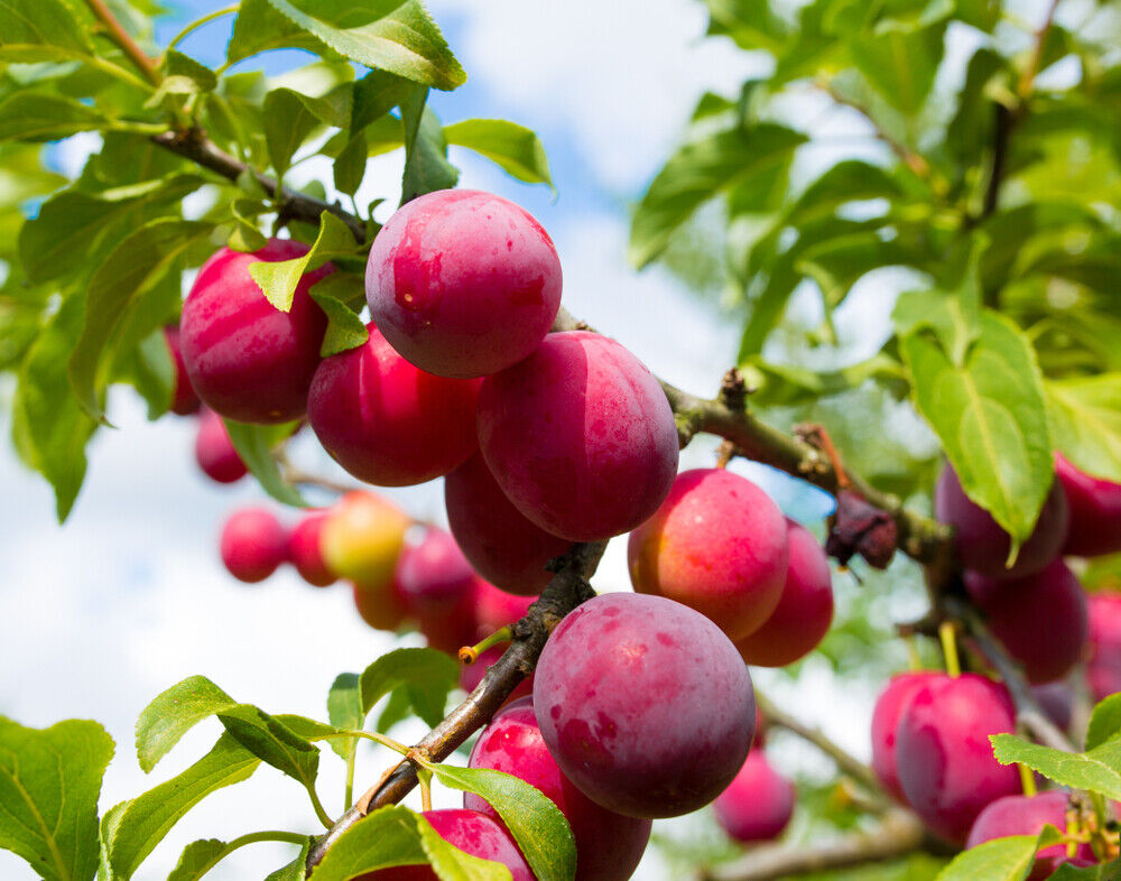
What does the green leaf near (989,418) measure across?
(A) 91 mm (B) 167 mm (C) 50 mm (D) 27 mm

D

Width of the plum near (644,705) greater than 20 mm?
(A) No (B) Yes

B

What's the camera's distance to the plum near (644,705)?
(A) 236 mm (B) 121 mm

A

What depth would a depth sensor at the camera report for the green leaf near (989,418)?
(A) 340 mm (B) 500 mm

A

